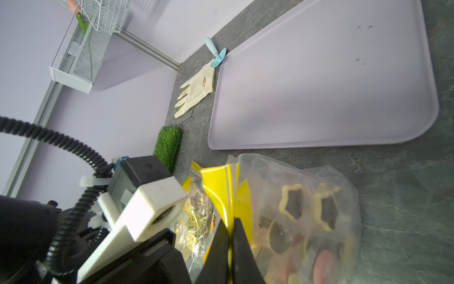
In the robot's wrist image, does the tool tip move up or down to aim at the facing lip at (220,192)?
(A) down
(B) up
Answer: (B) up
I'd like the distance from the camera to the facing lip at (220,192).
(A) 4 cm
(B) 9 cm
Answer: (B) 9 cm
